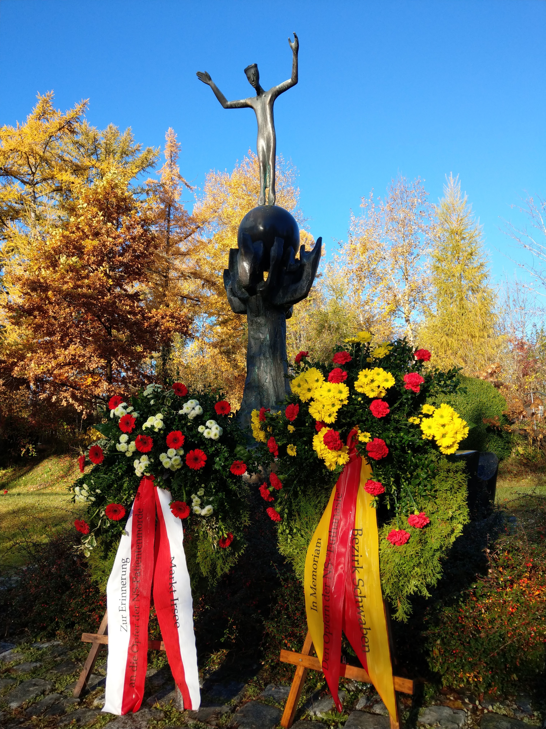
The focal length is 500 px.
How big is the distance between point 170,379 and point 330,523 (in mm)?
1425

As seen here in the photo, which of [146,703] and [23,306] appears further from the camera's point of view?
[23,306]

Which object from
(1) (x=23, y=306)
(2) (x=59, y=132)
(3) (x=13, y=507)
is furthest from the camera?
(2) (x=59, y=132)

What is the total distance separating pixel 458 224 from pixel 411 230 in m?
2.48

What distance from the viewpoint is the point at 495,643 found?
280 cm

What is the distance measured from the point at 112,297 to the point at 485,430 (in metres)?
8.83

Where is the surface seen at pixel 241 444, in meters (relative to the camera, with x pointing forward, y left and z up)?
(2.95, 0.19, -0.48)

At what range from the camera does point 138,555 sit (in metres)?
2.74

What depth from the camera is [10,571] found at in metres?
5.07

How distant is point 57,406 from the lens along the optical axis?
13.5 metres

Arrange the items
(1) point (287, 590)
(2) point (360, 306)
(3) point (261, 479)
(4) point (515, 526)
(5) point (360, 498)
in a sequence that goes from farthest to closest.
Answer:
(2) point (360, 306) → (3) point (261, 479) → (4) point (515, 526) → (1) point (287, 590) → (5) point (360, 498)

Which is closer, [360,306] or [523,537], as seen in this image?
[523,537]

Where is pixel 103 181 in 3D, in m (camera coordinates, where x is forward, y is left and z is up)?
(12.04, 4.09, 4.41)

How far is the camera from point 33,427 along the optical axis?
13773mm

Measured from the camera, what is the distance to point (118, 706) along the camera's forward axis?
2.60 meters

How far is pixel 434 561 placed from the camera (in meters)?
2.32

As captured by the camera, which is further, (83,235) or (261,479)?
(83,235)

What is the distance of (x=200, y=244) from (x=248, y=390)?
454 inches

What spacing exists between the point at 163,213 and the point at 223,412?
15739mm

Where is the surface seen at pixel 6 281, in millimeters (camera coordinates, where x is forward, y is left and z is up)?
(12336, 6589, 2047)

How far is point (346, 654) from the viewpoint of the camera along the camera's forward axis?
305 cm

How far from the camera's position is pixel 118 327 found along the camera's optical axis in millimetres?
11633

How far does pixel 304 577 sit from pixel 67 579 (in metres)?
2.36
